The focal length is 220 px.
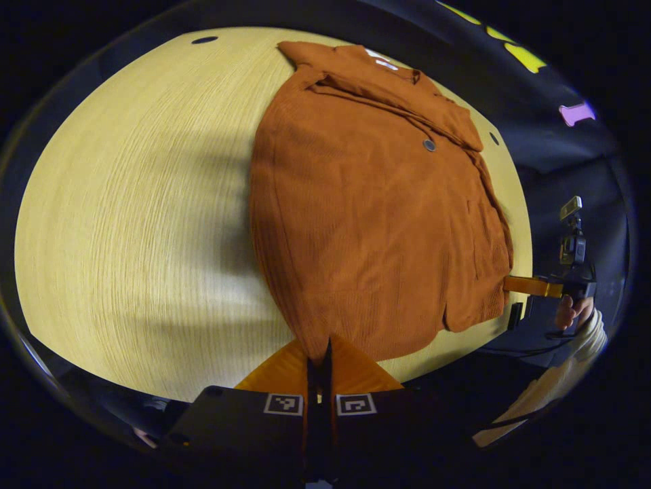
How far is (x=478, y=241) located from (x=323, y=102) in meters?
0.37

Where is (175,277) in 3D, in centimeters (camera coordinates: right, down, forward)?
(-12.7, 3.1, 15.0)

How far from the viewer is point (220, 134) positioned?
0.556ft

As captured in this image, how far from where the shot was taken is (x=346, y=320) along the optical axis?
0.20 metres

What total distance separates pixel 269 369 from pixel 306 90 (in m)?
0.31

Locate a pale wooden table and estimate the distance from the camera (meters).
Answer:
(148, 223), 0.141 meters

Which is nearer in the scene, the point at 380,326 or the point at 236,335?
the point at 236,335

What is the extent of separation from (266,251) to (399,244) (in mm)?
149

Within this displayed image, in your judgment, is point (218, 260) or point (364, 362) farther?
point (218, 260)

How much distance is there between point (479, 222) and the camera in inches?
13.63

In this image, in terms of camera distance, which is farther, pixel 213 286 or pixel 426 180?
pixel 426 180

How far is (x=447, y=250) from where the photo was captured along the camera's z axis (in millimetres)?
279

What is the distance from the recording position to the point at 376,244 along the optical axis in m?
0.22

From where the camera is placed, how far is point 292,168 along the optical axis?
191 mm

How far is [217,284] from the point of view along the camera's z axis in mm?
165

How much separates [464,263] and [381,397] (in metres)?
0.32

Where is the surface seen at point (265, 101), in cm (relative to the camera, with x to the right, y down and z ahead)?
(-6.8, -18.7, 19.2)

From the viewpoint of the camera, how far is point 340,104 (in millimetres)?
228
